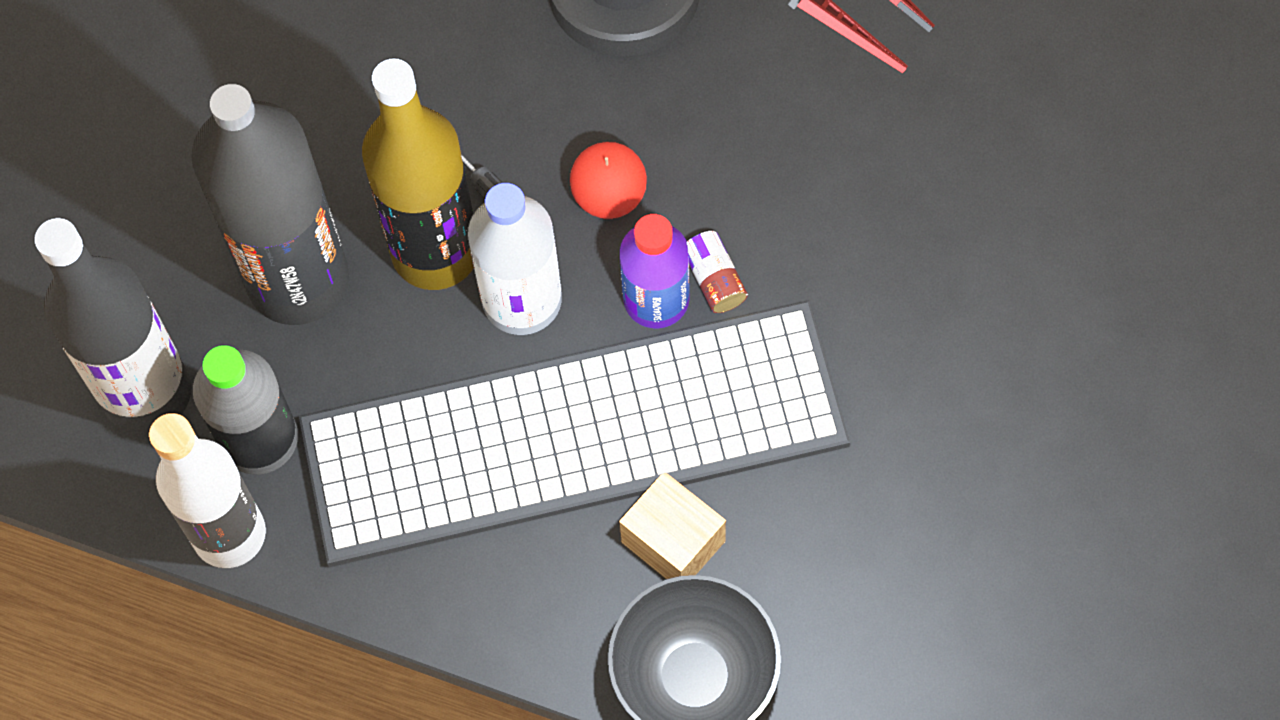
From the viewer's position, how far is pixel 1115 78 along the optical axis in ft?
6.869

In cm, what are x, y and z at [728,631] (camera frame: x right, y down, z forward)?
(7.0, 21.5, 190.2)

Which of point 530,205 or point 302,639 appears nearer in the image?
point 530,205

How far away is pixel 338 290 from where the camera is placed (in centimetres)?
201.5

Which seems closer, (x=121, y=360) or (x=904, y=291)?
(x=121, y=360)

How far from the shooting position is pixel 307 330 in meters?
2.022

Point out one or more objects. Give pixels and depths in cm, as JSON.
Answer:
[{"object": "bottle", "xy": [418, 183], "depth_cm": 185.6}]

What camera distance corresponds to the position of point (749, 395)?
6.469ft

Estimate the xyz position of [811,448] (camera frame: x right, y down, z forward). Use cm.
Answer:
(14.0, 7.2, 195.6)

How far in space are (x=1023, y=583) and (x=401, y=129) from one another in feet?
2.004

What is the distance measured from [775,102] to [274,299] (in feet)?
1.535

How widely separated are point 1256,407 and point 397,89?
754mm

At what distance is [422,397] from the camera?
1981 mm

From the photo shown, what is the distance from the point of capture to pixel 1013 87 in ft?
6.866

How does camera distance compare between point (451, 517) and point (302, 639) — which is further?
point (302, 639)

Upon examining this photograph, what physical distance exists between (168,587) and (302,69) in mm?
718

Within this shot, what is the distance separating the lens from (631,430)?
196.3 cm

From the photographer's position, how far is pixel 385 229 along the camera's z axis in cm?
195.8
